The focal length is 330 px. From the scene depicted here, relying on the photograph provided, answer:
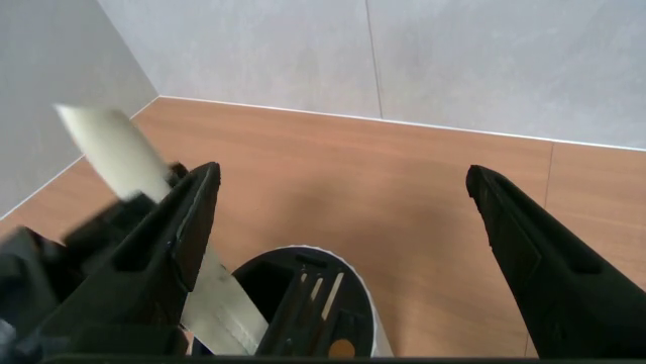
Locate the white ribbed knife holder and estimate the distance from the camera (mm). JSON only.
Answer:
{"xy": [302, 256], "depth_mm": 290}

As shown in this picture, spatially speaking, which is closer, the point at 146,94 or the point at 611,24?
the point at 611,24

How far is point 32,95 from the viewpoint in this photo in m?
0.796

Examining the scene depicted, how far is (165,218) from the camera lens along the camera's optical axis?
0.297 feet

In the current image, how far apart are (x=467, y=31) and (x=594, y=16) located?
0.149 metres

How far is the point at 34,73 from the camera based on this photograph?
788mm

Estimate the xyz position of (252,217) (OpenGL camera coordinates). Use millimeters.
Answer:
(-132, -70, -627)

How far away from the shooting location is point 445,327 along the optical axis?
0.412 metres

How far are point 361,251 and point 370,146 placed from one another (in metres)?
0.245

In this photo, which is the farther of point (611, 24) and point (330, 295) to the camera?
point (611, 24)

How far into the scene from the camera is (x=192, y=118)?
932 mm

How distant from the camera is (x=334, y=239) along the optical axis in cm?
54.6

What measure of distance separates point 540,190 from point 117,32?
1.080m

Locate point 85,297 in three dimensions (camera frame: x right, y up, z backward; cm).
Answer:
(-4.9, -2.4, -6.8)

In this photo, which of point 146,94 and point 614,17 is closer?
point 614,17

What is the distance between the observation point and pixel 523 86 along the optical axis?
1.709 feet

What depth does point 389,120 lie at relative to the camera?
0.699 m

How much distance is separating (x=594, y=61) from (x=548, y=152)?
15.5 cm
